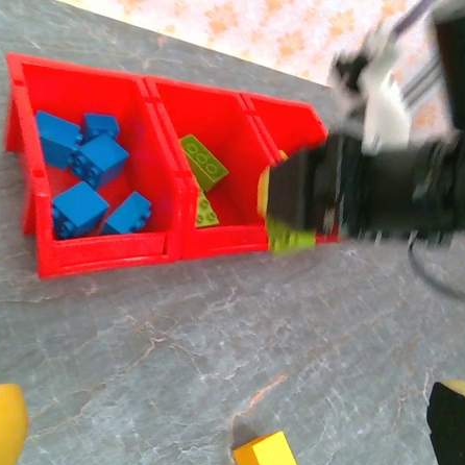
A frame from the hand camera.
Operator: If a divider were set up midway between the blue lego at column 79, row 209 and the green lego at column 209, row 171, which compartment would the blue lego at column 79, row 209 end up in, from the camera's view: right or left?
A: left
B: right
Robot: A
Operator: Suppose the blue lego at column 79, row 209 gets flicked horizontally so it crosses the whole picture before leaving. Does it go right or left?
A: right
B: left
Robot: A
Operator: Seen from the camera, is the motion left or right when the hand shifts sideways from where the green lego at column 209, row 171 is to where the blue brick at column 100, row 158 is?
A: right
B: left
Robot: B
